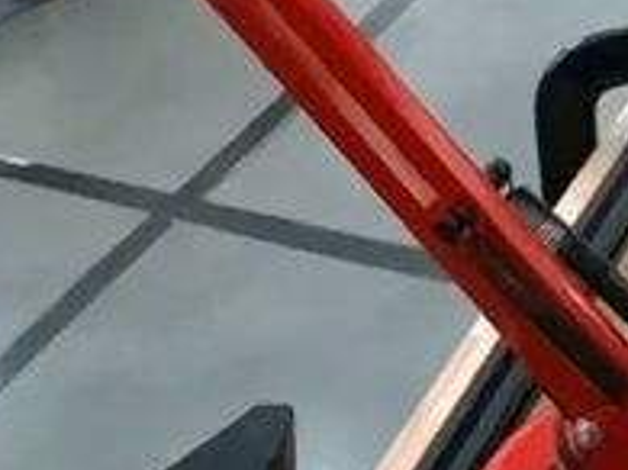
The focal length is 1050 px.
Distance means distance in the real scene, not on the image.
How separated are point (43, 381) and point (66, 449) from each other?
7.64 inches

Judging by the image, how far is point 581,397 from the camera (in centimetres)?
28.9

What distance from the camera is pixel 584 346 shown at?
27.8 centimetres

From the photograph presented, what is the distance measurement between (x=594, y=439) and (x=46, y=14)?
10.186 feet

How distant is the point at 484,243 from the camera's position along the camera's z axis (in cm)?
27.9

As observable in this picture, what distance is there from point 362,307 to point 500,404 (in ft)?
4.598

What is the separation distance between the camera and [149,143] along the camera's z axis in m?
2.426

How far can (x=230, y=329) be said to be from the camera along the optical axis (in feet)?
5.995

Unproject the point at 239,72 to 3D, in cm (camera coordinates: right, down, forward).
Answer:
(-17.7, -39.5, 260.6)

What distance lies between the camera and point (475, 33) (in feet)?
8.178

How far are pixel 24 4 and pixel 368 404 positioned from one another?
2.148 meters

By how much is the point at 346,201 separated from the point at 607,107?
152.1cm

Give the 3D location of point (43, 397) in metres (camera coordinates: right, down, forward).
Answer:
(-0.459, 0.280, 1.803)

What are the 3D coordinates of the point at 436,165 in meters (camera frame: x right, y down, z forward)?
(0.033, -0.018, 0.280)

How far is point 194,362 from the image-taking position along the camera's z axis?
1.787 metres

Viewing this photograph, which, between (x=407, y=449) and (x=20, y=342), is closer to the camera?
(x=407, y=449)

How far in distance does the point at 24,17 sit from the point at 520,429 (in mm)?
3072

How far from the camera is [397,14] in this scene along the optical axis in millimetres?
2665

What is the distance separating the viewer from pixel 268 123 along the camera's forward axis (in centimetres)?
236.7
